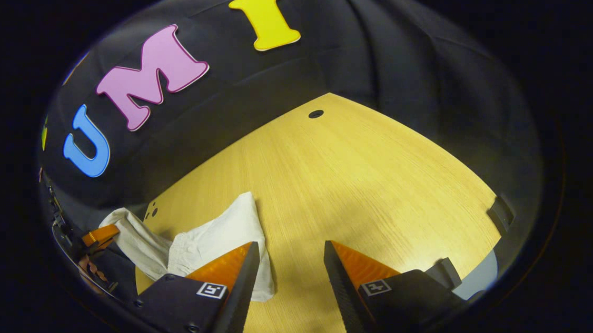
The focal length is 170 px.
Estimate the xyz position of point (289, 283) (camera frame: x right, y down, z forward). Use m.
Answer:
(-0.008, 0.219, 0.215)

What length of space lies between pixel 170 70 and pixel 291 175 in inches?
21.49

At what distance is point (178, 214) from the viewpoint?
1.585ft

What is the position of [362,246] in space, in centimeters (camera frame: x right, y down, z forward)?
(10.5, 13.9, 22.1)

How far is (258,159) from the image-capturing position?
537 millimetres

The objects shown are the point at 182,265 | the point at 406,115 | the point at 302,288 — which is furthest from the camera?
the point at 406,115

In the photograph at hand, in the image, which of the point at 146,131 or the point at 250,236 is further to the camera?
the point at 146,131

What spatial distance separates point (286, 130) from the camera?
0.600 m

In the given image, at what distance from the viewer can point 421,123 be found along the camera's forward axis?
0.567 meters

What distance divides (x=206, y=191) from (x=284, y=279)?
0.431 meters

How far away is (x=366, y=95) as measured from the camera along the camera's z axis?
670mm

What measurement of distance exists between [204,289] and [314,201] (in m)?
0.288

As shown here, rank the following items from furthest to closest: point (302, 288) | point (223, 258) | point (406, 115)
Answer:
1. point (406, 115)
2. point (302, 288)
3. point (223, 258)

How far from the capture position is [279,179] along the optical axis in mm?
426

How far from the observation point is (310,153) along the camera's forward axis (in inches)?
17.97

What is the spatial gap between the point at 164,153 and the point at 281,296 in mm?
700

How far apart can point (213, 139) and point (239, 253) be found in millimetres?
629

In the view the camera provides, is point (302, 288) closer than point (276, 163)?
Yes

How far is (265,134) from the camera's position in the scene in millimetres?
643

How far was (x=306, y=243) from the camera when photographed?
0.870ft

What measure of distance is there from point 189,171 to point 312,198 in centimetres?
62.7

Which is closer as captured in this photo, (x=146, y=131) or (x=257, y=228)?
(x=257, y=228)

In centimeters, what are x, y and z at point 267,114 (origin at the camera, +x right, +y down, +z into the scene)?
(-11.9, -24.8, 66.8)
